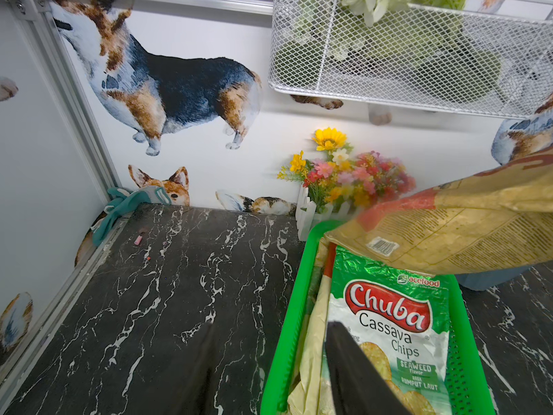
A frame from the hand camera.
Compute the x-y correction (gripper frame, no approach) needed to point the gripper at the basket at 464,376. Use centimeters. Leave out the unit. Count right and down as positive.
24.8, 23.8

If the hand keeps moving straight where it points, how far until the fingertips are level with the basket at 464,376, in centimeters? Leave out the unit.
11.1

